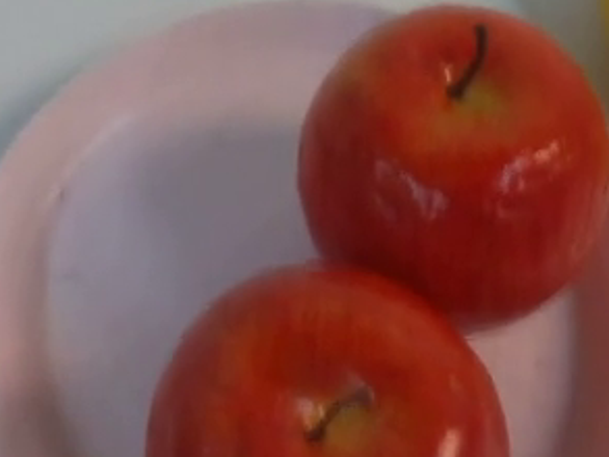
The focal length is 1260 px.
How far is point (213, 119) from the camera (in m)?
0.384
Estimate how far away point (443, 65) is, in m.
0.305
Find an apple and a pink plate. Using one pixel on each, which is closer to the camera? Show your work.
Apple: at (331, 437), depth ≈ 25.4 cm
Pink plate: at (146, 192), depth ≈ 36.9 cm
Comparison: 25.4 < 36.9
Answer: apple
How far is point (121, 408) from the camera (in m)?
0.332
